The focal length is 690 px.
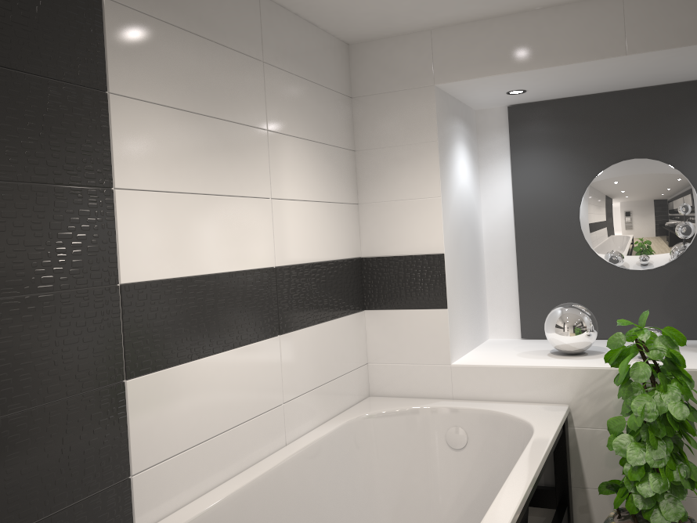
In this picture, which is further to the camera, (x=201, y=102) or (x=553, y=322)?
(x=553, y=322)

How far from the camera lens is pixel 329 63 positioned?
3.39 metres

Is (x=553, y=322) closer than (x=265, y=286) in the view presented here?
No

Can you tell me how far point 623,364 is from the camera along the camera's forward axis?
2812mm

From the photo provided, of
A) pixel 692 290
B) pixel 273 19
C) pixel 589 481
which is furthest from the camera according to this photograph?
pixel 692 290

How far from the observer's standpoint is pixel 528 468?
94.6 inches

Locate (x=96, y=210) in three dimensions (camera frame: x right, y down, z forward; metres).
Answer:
(-0.71, -0.14, 1.95)

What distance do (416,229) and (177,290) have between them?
1.57m

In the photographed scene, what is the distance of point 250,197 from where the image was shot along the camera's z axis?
270cm

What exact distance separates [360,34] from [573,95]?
1.32 meters

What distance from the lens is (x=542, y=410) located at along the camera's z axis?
3.16 meters

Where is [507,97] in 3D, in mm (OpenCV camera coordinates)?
(894, -920, 3871)

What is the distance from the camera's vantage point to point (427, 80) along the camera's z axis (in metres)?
3.45

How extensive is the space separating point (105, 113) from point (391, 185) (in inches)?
71.8

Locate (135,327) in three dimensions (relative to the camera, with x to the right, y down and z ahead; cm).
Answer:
(-63, 20, 207)

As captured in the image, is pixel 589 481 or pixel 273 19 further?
pixel 589 481

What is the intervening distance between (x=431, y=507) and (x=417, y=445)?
0.30m

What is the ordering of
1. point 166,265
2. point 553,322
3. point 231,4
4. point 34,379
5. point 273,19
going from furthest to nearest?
1. point 553,322
2. point 273,19
3. point 231,4
4. point 166,265
5. point 34,379

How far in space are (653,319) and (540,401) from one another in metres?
1.00

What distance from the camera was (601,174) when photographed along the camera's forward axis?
3906 millimetres

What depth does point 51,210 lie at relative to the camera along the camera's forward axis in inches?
70.9

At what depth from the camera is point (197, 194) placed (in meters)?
2.38

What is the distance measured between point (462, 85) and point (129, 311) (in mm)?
2157
